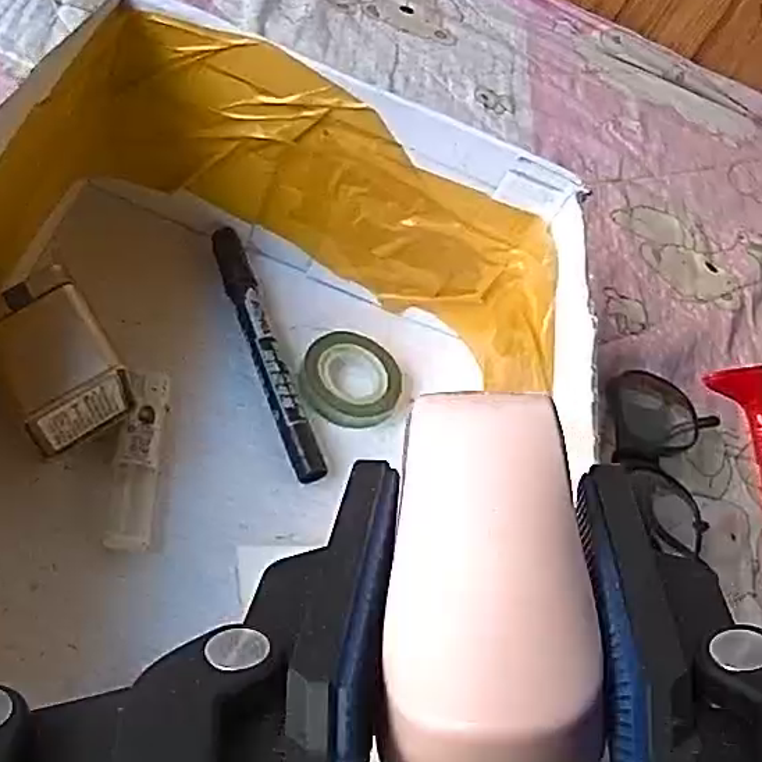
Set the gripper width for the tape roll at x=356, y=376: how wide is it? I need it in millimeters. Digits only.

51

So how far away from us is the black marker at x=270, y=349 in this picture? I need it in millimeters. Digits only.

374

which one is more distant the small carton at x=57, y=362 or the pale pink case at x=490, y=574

small carton

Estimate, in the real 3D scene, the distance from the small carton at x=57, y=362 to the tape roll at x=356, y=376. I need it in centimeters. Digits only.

15.3

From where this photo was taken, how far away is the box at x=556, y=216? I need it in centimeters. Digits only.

38.2

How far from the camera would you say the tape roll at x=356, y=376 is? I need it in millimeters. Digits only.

399

